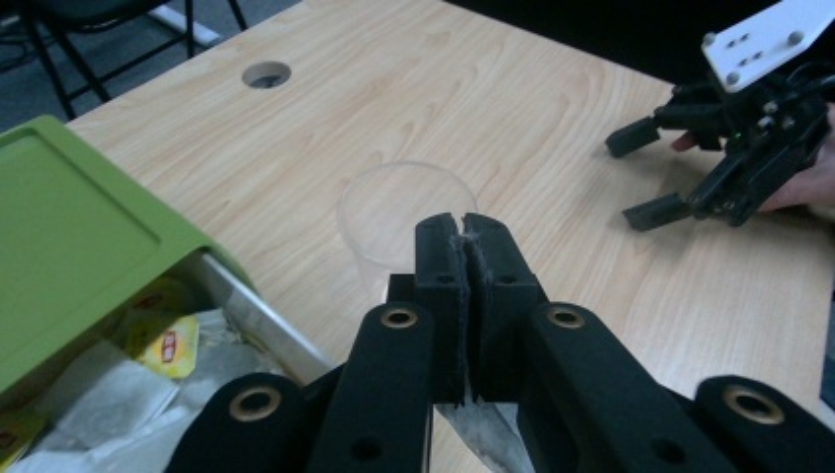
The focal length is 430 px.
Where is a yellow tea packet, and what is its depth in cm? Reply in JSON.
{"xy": [164, 336], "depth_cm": 20.0}
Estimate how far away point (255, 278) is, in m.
0.298
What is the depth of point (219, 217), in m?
0.328
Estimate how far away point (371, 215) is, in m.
0.244
